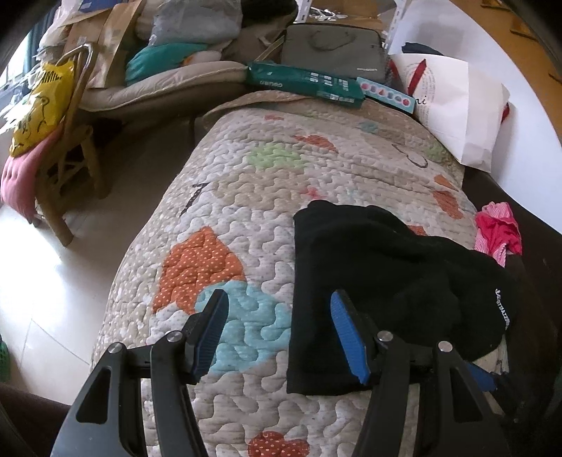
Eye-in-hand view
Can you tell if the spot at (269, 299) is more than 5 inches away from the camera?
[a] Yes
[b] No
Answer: [a] Yes
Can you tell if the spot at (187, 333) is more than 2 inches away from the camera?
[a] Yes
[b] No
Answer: [a] Yes
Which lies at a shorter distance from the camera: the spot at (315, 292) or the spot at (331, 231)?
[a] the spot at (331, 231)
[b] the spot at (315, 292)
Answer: [b] the spot at (315, 292)
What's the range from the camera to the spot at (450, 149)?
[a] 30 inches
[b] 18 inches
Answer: [b] 18 inches
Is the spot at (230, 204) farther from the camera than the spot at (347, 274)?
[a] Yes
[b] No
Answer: [a] Yes
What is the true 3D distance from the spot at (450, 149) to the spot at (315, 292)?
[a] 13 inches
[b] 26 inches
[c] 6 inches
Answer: [b] 26 inches
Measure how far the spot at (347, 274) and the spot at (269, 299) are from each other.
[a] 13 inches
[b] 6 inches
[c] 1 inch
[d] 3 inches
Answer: [d] 3 inches
